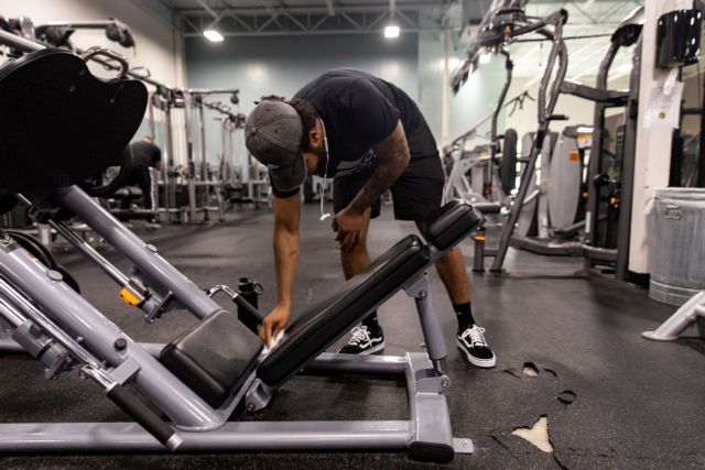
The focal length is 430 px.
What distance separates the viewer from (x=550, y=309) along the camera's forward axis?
221cm

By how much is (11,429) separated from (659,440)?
1596mm

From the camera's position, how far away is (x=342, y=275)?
2.96 m

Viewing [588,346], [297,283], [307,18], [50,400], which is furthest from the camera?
[307,18]

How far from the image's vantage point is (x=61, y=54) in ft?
2.87

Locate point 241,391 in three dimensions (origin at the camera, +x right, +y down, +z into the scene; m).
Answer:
(-0.29, 0.41, 1.12)

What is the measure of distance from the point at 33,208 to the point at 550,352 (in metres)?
1.85

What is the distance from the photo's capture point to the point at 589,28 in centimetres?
968

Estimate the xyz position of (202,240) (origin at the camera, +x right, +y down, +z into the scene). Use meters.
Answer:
(-1.66, 0.06, 4.68)

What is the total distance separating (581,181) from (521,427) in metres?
3.41

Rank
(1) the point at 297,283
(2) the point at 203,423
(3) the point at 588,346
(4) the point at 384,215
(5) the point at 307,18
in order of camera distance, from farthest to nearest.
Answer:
(5) the point at 307,18, (4) the point at 384,215, (1) the point at 297,283, (3) the point at 588,346, (2) the point at 203,423

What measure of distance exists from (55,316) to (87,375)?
19 centimetres

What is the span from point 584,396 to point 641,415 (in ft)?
0.49

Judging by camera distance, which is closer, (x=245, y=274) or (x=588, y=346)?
(x=588, y=346)

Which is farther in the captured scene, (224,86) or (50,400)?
(224,86)

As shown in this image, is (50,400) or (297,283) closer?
(50,400)

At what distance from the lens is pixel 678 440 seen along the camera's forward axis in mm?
1070

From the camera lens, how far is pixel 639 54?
2553 millimetres

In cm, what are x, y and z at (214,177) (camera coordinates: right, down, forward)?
(-273, -113, 840)

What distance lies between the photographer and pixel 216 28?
33.8 ft

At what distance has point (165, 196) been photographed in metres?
6.09

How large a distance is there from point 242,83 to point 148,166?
688 cm

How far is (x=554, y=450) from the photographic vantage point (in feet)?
3.38
